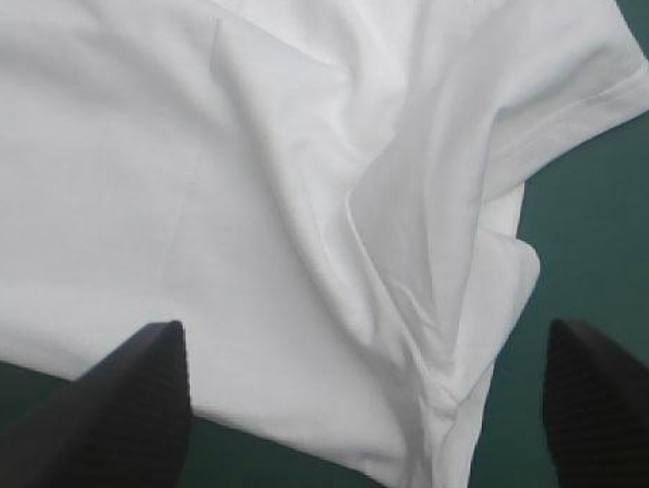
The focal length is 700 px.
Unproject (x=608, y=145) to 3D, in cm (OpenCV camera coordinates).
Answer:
(12.6, -4.4, 30.5)

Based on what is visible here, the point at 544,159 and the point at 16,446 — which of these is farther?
the point at 544,159

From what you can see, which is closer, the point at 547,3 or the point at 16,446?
the point at 16,446

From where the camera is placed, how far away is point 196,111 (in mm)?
323

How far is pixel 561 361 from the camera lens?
0.11 metres

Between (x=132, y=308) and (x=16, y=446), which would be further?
(x=132, y=308)

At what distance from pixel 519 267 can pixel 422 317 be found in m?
0.05

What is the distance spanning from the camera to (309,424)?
320 millimetres

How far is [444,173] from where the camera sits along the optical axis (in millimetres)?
271

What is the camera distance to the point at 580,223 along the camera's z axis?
30.6 centimetres

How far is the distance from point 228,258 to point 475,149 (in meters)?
0.13

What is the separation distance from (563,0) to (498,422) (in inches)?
7.14

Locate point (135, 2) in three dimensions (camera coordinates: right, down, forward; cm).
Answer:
(-8.8, -11.3, 32.3)

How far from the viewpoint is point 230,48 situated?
311 mm

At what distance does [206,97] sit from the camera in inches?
12.61

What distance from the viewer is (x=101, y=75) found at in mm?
332

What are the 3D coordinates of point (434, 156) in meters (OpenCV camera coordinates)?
(0.044, -0.035, 0.275)

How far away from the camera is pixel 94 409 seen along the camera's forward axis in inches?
3.63

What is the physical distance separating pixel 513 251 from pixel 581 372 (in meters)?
0.19

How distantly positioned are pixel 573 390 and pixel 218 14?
10.18 inches

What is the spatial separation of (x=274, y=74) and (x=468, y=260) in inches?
4.73
